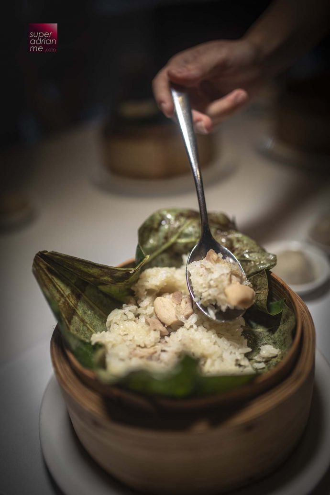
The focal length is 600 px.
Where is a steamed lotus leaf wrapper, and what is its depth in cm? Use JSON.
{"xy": [116, 288], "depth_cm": 48.0}
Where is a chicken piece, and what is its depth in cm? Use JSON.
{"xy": [167, 312], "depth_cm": 45.1}
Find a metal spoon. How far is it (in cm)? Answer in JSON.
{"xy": [204, 223], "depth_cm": 49.3}
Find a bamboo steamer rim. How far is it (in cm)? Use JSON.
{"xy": [207, 400], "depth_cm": 36.0}
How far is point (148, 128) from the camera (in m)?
0.830
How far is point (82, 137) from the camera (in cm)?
104.9
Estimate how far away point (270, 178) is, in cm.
83.6
